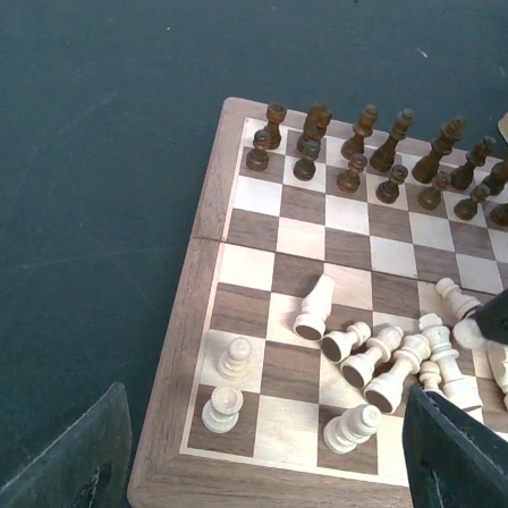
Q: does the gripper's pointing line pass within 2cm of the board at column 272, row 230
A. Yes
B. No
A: B. No
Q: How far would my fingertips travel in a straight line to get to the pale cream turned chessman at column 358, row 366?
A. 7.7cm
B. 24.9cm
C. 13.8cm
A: C. 13.8cm
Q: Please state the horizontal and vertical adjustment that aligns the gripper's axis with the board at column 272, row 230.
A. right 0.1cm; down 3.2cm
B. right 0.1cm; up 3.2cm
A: A. right 0.1cm; down 3.2cm
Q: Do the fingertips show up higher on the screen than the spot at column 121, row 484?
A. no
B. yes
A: B. yes
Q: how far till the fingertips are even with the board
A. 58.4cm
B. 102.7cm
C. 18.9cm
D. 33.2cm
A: C. 18.9cm
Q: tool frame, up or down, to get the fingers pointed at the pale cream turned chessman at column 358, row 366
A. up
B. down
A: B. down
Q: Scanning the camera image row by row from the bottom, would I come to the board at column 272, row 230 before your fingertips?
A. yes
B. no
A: B. no
